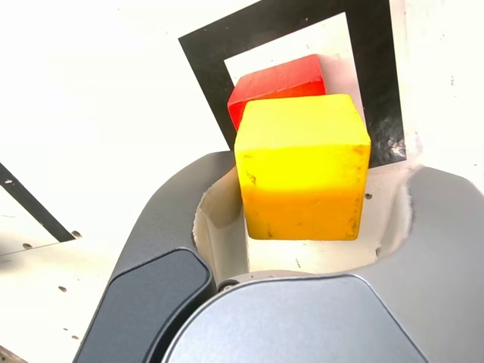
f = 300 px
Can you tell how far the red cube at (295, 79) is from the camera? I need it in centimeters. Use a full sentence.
Looking through the camera, the red cube at (295, 79) is about 12.3 centimeters away.
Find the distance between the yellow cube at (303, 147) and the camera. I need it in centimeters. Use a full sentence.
Along the camera's viewing axis, the yellow cube at (303, 147) is 8.5 centimeters out.
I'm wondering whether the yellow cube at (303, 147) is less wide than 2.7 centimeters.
no
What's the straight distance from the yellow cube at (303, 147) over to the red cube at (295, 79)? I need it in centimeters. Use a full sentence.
The red cube at (295, 79) lies at a distance from the yellow cube at (303, 147) of about 5.1 centimeters.
